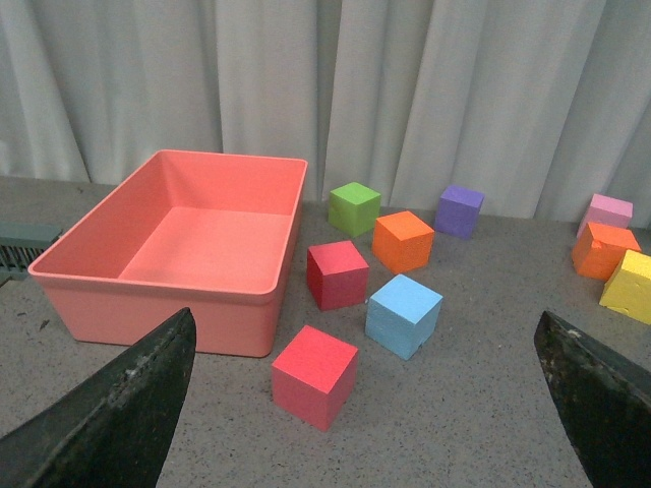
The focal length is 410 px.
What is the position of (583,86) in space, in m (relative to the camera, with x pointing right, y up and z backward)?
(0.402, 0.254, -0.625)

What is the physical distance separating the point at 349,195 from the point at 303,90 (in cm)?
18.2

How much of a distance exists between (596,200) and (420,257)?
0.335 metres

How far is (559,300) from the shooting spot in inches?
21.65

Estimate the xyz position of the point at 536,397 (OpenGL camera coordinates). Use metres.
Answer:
(0.218, -0.151, -0.415)

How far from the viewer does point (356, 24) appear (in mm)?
574

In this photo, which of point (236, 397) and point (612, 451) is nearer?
point (612, 451)

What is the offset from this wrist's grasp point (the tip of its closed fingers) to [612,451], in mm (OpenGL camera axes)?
(45, -20, 25)

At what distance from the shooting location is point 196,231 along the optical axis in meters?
0.637

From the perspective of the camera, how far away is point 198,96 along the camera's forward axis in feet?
2.204

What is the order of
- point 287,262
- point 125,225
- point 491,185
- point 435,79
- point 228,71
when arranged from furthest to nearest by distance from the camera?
point 491,185 > point 228,71 > point 435,79 > point 125,225 > point 287,262

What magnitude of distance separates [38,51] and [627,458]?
84.2 cm

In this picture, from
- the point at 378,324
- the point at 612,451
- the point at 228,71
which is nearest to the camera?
the point at 612,451

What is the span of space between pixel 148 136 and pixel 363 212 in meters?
0.417

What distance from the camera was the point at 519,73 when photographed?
23.56 inches

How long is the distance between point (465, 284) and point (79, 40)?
71.1cm

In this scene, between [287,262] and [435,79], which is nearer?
[287,262]

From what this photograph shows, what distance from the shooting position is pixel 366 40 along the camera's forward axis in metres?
0.586

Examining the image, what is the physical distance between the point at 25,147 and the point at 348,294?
685mm

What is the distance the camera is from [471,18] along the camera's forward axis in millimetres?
555

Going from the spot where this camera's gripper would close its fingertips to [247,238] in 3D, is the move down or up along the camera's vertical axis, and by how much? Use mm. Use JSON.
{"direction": "up", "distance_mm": 37}

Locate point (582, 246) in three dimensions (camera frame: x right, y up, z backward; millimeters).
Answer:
(387, 5, -606)

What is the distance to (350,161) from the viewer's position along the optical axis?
69.5 cm

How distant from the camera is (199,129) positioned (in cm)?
70.1

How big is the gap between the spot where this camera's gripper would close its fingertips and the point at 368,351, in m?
0.365

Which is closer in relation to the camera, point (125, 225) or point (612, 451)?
point (612, 451)

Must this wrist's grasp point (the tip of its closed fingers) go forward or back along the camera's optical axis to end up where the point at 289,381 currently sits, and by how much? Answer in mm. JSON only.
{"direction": "forward", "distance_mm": 253}
